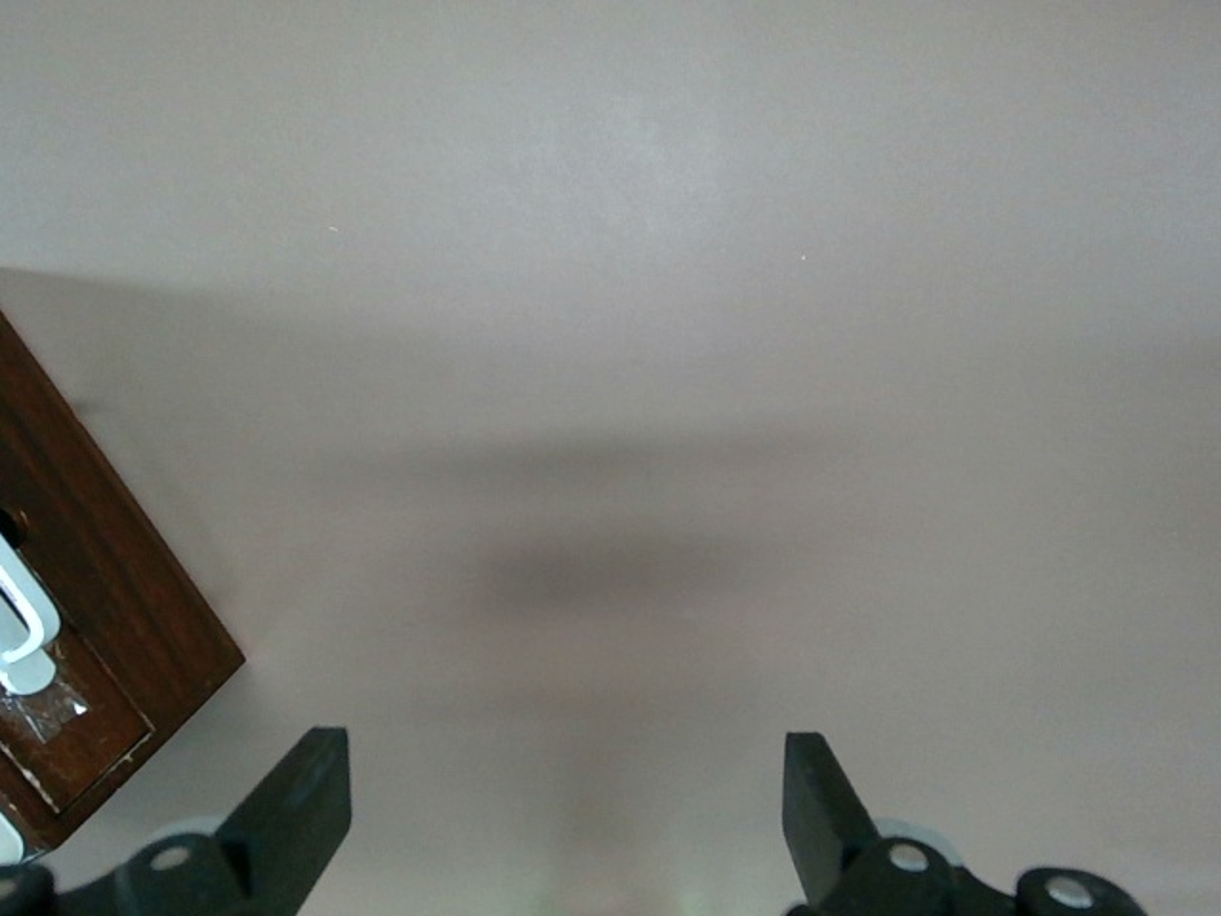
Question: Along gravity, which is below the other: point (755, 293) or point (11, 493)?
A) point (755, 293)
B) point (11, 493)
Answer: A) point (755, 293)

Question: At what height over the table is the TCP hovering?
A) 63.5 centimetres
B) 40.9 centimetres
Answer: B) 40.9 centimetres

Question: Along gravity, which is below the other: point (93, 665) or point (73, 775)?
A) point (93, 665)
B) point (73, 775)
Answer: A) point (93, 665)

